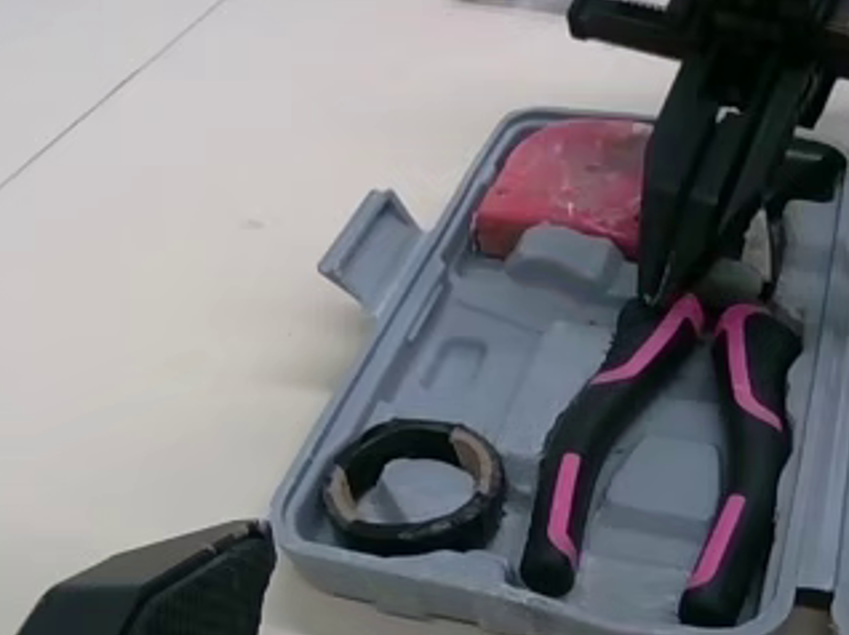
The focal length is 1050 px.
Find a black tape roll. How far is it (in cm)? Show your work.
Location: (468, 529)
Endpoints: (324, 488), (505, 488)
Size in pixels = 505 − 324 = 181 px
True size ≈ 4.3 cm
Distance = focal length × true size / size in pixels = 1050 × 4.3 / 181 = 24.9 cm
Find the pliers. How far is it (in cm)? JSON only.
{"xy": [756, 345], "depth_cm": 27.4}
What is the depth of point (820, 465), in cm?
24.8
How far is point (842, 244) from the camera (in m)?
0.305
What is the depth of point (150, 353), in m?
0.315
